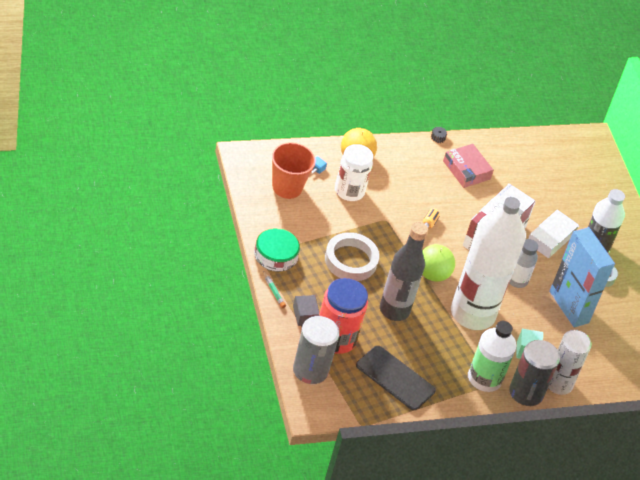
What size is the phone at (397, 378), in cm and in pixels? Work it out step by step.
Physical size ~ 14.2 cm
Opposite edges: (365, 354), (425, 400)
Size in the image = sqrt((425 - 365)**2 + (400 - 354)**2) = 76 px
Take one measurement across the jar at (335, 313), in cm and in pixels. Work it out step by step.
Physical size ~ 7.7 cm
Opposite edges: (321, 309), (362, 321)
Size in the image = sqrt((362 - 321)**2 + (321 - 309)**2) = 43 px
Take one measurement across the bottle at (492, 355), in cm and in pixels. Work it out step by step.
Physical size ~ 6.3 cm
Opposite edges: (477, 349), (510, 362)
Size in the image = sqrt((510 - 477)**2 + (362 - 349)**2) = 35 px
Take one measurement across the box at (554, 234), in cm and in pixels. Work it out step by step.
Physical size ~ 5.9 cm
Opposite edges: (544, 222), (563, 244)
Size in the image = sqrt((563 - 544)**2 + (244 - 222)**2) = 29 px
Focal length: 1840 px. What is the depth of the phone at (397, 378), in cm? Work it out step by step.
Depth = focal length * physical size / size in the image = 1840 * 14.2 / 76 = 343.8 cm
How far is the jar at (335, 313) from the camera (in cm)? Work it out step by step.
Depth = focal length * physical size / size in the image = 1840 * 7.7 / 43 = 329.5 cm
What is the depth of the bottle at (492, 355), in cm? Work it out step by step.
Depth = focal length * physical size / size in the image = 1840 * 6.3 / 35 = 331.2 cm
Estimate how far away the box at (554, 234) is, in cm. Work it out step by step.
Depth = focal length * physical size / size in the image = 1840 * 5.9 / 29 = 374.3 cm
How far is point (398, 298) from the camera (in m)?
3.39
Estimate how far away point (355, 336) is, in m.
3.34
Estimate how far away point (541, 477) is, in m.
3.11
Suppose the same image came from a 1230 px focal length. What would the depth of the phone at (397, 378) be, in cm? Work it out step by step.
Depth = focal length * physical size / size in the image = 1230 * 14.2 / 76 = 229.8 cm
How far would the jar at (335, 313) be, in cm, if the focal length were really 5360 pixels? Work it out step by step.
Depth = focal length * physical size / size in the image = 5360 * 7.7 / 43 = 959.8 cm
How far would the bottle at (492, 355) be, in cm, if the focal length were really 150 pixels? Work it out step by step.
Depth = focal length * physical size / size in the image = 150 * 6.3 / 35 = 27.0 cm
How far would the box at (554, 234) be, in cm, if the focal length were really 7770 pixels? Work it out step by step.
Depth = focal length * physical size / size in the image = 7770 * 5.9 / 29 = 1580.8 cm
